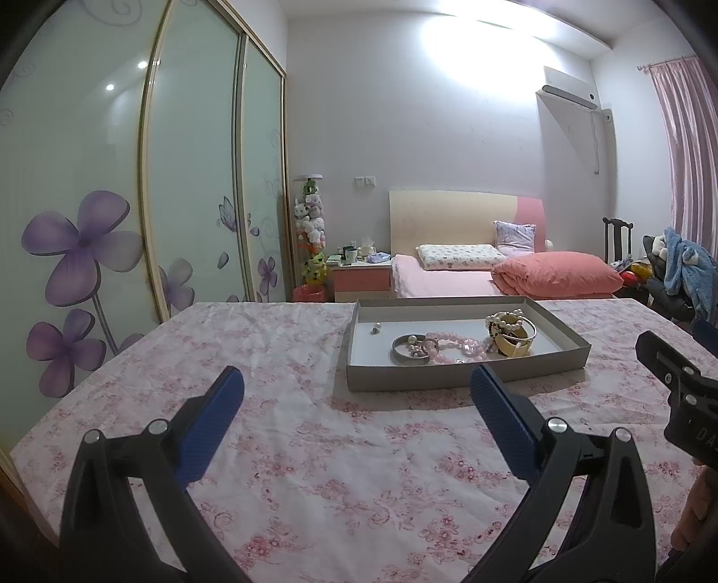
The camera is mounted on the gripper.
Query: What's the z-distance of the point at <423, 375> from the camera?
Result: That's 27.9 centimetres.
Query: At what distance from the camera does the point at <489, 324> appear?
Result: The depth is 36.2 centimetres.
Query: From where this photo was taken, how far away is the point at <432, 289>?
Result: Its depth is about 153.3 centimetres.
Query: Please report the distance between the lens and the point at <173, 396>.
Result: 26.5 centimetres, roughly.
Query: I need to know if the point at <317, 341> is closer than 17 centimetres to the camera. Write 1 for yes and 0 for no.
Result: 0
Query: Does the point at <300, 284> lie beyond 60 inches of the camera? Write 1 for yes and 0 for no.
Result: 1
